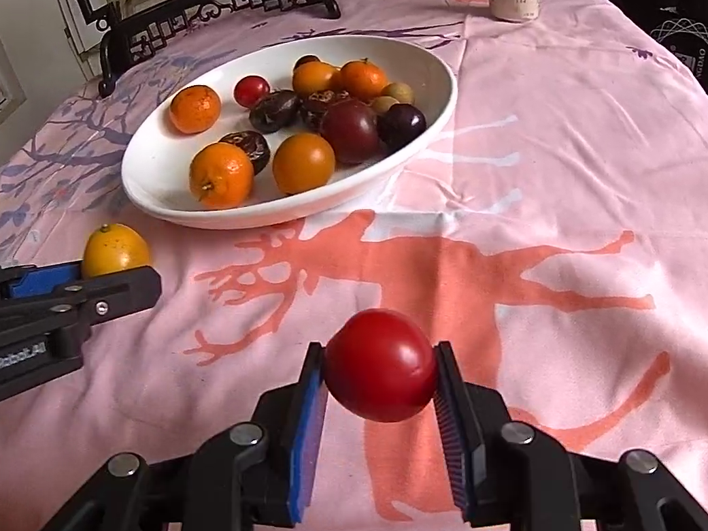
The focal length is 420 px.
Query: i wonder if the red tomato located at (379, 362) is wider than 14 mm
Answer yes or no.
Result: Yes
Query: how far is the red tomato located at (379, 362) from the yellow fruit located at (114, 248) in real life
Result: 130 mm
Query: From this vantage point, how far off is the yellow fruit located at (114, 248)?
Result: 155 mm
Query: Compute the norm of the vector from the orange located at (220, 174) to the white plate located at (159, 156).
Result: 121 mm
